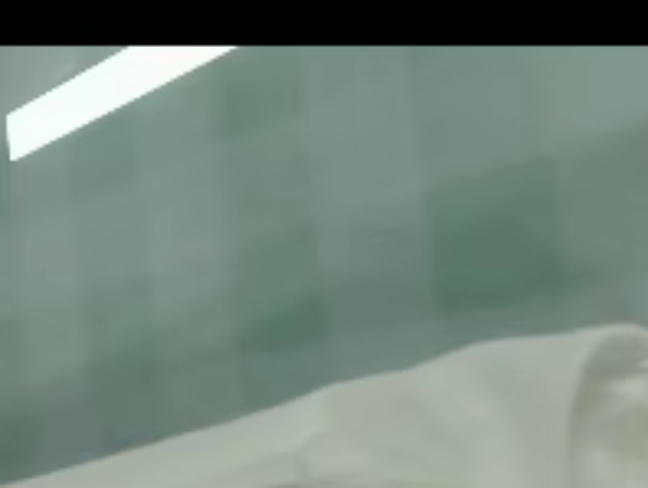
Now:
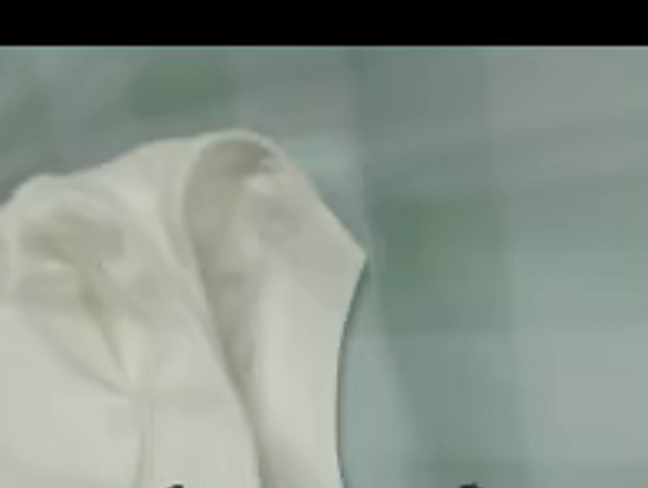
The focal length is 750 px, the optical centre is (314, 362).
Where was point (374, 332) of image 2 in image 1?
out of view
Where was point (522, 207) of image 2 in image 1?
out of view
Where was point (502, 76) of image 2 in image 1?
out of view
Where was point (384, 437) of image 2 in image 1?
out of view
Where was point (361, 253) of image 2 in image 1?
out of view
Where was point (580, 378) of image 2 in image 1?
out of view
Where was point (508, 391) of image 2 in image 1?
out of view
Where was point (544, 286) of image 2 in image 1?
out of view
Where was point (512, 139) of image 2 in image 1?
out of view
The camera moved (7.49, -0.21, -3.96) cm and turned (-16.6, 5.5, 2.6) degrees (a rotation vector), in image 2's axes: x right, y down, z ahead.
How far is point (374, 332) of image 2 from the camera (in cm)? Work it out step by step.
Match in image 1: out of view, so can't triangulate
Depth ≈ 23.8 cm
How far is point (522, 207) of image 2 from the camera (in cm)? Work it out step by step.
Match in image 1: out of view, so can't triangulate
Depth ≈ 20.8 cm
